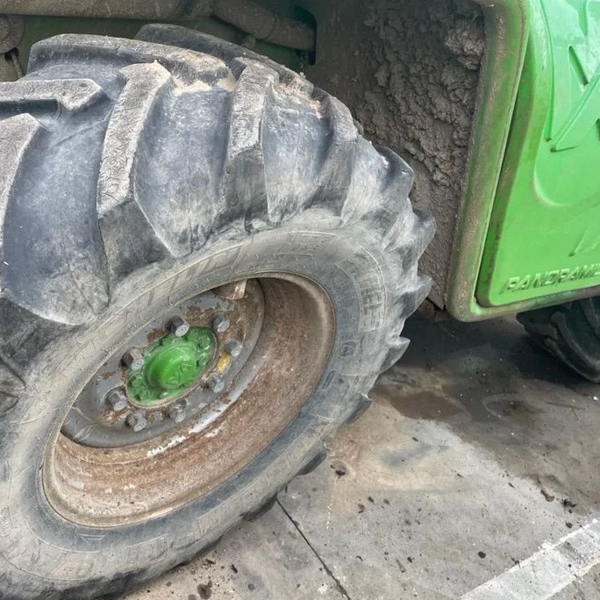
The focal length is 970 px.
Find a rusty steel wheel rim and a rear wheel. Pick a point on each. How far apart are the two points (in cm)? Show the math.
Rusty steel wheel rim: pixel (210, 416), depth ≈ 186.9 cm
Rear wheel: pixel (107, 317), depth ≈ 133.3 cm
Offset in the image plane ≈ 23.6 cm
Depth offset = 186.9 − 133.3 = 53.6 cm
Total distance = √(offset in the image plane² + depth offset²) = √(23.6² + 53.6²) = 58.6 cm
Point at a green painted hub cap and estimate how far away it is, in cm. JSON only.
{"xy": [171, 367], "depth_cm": 170.5}
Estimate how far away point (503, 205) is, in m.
1.715
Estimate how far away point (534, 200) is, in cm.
174.8
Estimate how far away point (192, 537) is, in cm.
175.8
